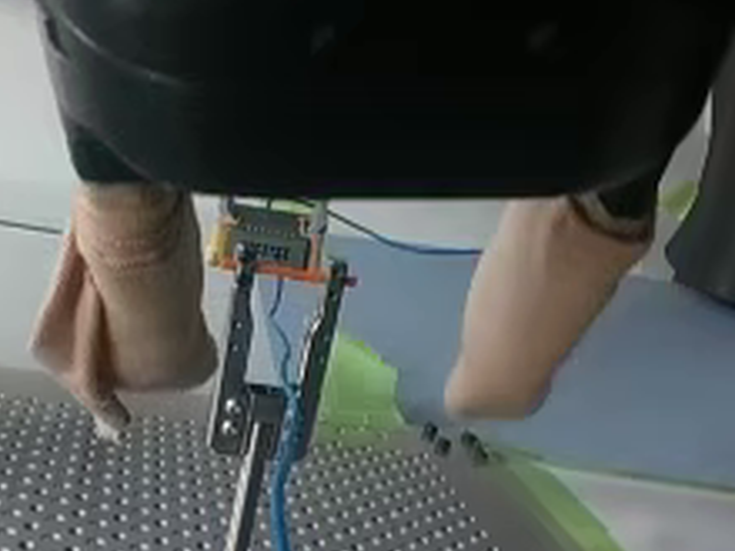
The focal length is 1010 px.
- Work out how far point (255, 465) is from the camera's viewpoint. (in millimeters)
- 313mm
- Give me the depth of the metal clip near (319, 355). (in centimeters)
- 30.8cm
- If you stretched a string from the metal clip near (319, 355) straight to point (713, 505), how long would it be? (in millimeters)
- 537mm
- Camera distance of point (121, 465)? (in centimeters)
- 55.4cm
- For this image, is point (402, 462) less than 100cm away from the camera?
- Yes
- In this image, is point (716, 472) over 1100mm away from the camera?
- No
